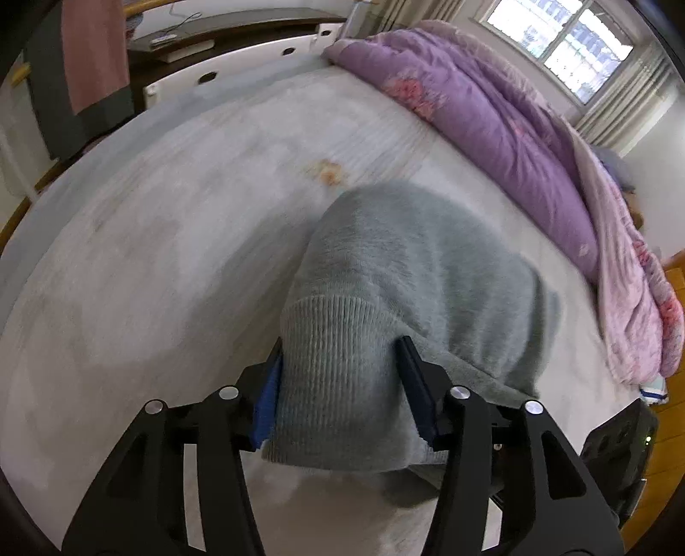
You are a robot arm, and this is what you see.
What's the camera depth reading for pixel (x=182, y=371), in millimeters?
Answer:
Roughly 129 mm
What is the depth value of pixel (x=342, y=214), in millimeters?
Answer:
Roughly 134 mm
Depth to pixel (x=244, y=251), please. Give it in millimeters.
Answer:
Roughly 174 mm
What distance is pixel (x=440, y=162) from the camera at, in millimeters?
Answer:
Roughly 326 mm
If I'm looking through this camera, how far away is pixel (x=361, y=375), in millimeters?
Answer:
Roughly 96 mm
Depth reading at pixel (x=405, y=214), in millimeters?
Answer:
Roughly 133 mm
